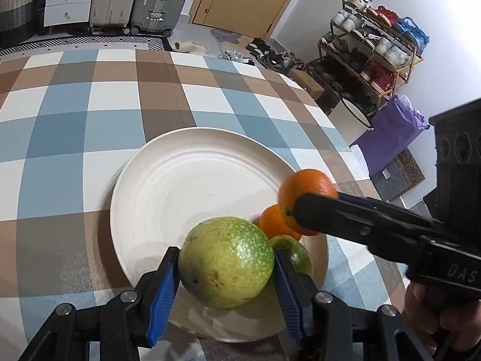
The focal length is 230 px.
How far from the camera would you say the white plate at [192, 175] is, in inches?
About 8.4 in.

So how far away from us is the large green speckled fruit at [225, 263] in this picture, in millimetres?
About 92 mm from the camera.

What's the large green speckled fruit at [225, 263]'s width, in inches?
Roughly 1.8 in.

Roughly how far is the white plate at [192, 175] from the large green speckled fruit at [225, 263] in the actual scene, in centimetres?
It's about 13.4 cm.

